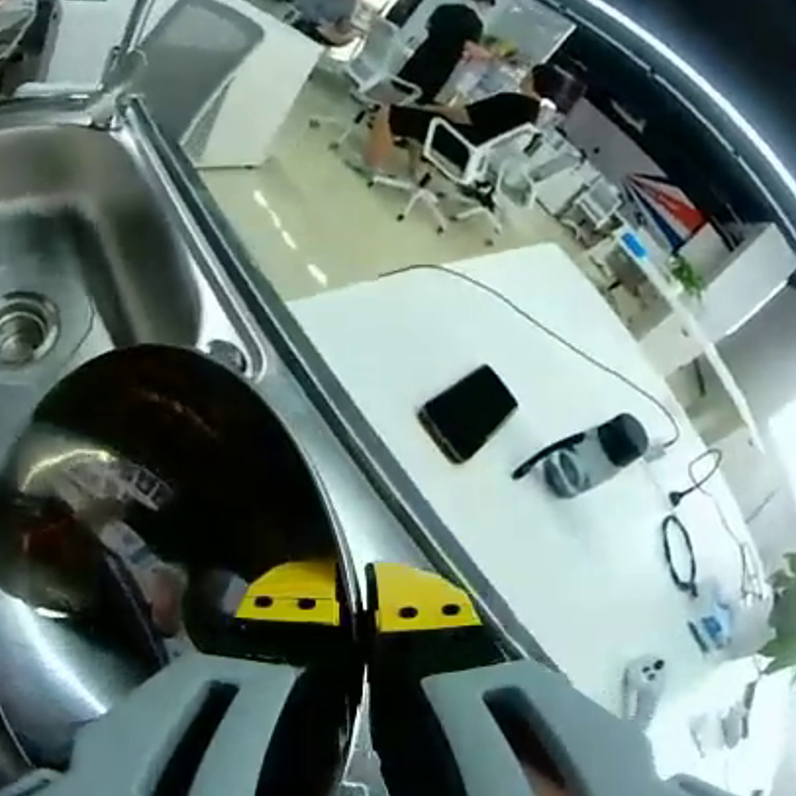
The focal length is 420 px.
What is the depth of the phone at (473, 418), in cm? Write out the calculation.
Real size ≈ 7.6 cm
Opposite edges: (449, 387), (489, 438)
Size in the image = √((489 − 449)² + (438 − 387)²) = 65 px
Depth = focal length × real size ÷ size in the image = 420 × 7.6 ÷ 65 = 49.1 cm
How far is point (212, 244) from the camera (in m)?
0.360
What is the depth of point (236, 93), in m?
1.470
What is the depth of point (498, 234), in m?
3.223
